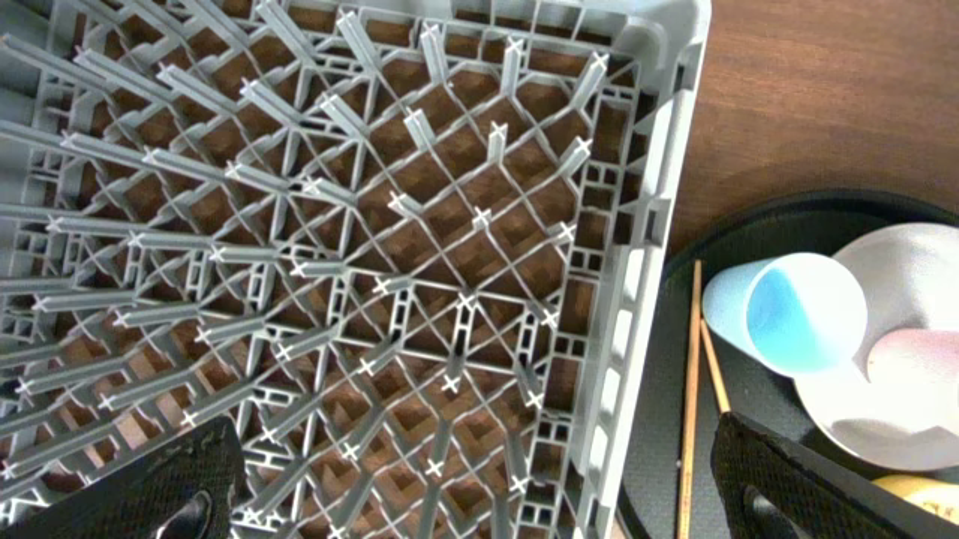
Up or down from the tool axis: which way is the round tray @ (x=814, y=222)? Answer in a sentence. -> To aim directly at the round tray @ (x=814, y=222), the end effector must shift, in its own frame, down.
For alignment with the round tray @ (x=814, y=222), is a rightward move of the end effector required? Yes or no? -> Yes
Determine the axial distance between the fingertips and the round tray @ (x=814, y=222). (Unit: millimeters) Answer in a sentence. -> The fingertips would come level with the round tray @ (x=814, y=222) after a forward move of 290mm.
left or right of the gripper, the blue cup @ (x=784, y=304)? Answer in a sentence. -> The blue cup @ (x=784, y=304) is positioned to the gripper's right.
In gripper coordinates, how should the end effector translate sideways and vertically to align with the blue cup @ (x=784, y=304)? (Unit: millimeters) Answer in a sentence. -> Aligning the claw with the blue cup @ (x=784, y=304) in the end effector's frame takes 223mm to the right and 107mm down.
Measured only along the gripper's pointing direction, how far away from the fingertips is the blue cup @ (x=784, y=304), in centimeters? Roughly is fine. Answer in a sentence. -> Along the tool axis, the blue cup @ (x=784, y=304) sits beyond the tool tip by 24cm.
